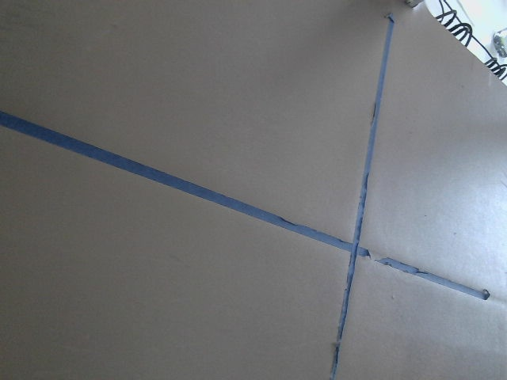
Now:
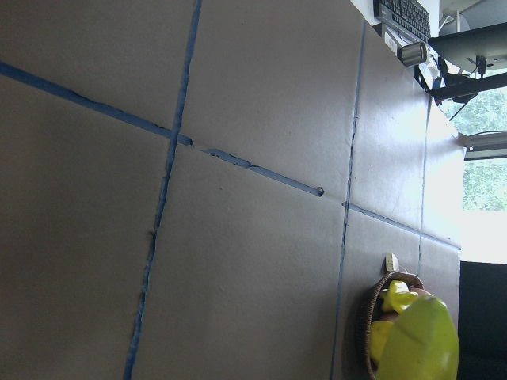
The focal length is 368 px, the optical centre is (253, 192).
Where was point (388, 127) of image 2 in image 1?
out of view
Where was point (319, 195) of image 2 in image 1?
[485, 298]
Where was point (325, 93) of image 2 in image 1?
[488, 187]
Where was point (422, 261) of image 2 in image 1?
out of view
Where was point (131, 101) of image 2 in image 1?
[321, 220]
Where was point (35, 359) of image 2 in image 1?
out of view
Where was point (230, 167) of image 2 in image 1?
[401, 275]
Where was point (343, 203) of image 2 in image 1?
out of view
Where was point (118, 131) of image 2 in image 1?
[311, 248]
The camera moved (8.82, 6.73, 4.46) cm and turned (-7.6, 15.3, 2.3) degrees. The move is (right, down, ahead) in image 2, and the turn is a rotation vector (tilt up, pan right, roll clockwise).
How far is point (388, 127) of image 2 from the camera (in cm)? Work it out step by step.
Match in image 1: out of view, so can't triangulate
Estimated depth ≈ 84.2 cm
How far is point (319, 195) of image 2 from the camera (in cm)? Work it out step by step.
Match in image 1: (485, 298)
Lens distortion: small
With the camera's turn undone = (485, 298) rotated by (7.6, -15.3, -2.3) degrees = (364, 231)
Parallax in x = 364 - 319 = 45 px
Pixels from centre = 364 - 253 = 111 px
Depth = (focal length · move right - pixels from centre · move ahead) / parallax = (368 · 8.82 - 111 · 4.46) / 45 = (3245.76 - 495.06) / 45 = 2750.7 / 45 = 61.1 cm
